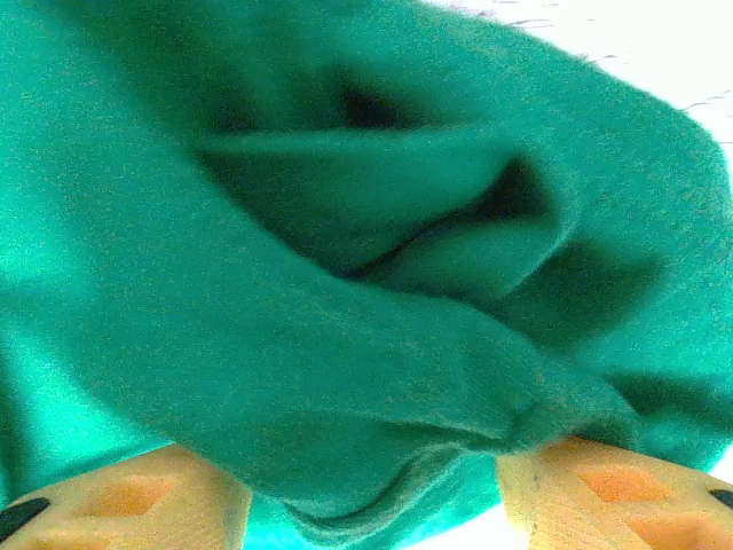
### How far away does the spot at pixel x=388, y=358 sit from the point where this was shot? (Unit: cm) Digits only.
6.5

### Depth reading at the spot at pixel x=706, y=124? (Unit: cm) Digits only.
8.6

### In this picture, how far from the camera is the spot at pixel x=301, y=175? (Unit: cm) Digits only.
7.2

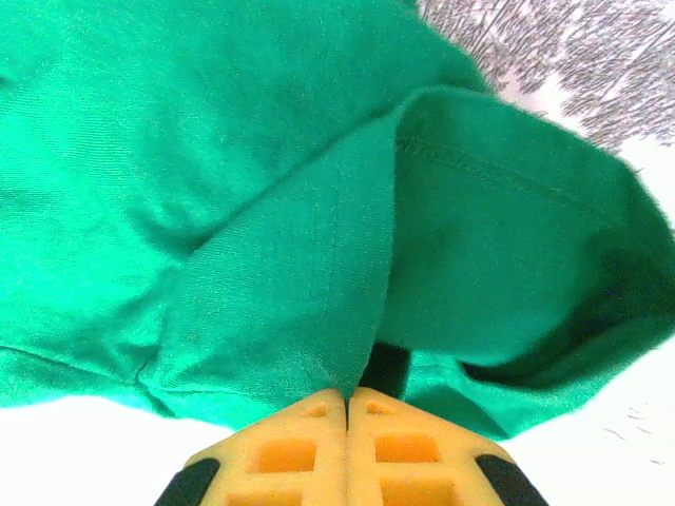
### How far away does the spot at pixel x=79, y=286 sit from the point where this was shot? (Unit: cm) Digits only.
13.8

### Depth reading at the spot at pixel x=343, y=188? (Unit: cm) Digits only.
10.5

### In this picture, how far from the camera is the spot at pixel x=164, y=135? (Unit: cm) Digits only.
11.2

